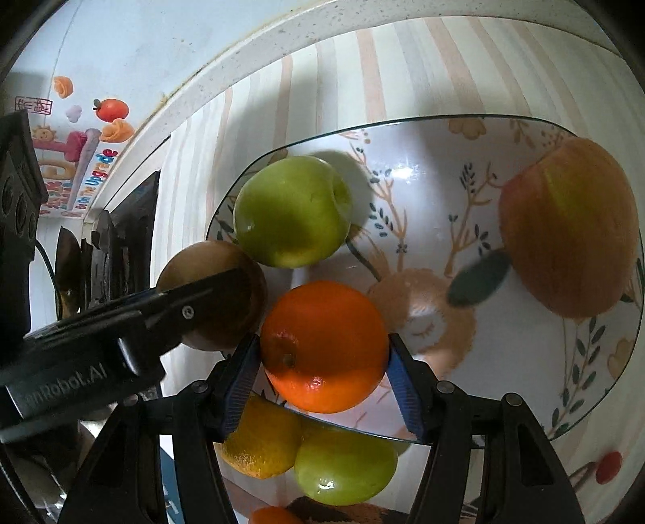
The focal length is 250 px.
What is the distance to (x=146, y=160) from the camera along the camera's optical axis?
0.335 m

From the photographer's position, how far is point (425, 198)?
0.384ft

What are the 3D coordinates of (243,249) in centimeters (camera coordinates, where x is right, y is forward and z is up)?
(-3.9, 12.2, 1.3)

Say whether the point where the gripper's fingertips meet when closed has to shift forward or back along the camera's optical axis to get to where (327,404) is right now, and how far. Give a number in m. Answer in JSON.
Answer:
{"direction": "back", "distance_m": 0.036}

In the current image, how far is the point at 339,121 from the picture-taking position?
0.150 meters

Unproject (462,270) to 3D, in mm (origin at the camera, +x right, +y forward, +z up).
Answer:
(70, 109, 2)

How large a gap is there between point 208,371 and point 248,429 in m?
0.117

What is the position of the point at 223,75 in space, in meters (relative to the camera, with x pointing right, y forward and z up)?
(-0.107, 0.193, 0.219)

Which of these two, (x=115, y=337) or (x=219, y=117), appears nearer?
(x=115, y=337)

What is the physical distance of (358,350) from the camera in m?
0.089

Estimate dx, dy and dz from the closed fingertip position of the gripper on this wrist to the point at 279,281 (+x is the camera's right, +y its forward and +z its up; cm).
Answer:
(-2.8, 3.2, 3.1)

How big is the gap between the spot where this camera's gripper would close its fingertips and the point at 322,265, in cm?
4.5

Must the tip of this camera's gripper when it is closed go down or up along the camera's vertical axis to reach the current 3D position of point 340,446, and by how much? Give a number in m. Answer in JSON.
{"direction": "down", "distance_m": 0.054}

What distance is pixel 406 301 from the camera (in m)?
0.123

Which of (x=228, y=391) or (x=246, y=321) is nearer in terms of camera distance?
(x=228, y=391)

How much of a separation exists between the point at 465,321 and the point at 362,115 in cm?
14.2

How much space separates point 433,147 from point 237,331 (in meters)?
0.136

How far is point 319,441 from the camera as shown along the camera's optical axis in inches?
4.55

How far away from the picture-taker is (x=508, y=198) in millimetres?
66

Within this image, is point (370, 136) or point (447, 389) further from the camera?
point (370, 136)

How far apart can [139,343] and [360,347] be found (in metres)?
0.073

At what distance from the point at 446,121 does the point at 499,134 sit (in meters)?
0.028

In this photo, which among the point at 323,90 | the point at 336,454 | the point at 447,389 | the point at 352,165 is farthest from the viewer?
the point at 323,90

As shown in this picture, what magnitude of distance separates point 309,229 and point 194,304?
0.183ft

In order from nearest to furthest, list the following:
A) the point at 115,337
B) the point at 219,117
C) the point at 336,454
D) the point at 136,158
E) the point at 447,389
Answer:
the point at 115,337 < the point at 447,389 < the point at 336,454 < the point at 219,117 < the point at 136,158

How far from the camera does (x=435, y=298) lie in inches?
4.54

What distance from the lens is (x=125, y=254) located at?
0.321 metres
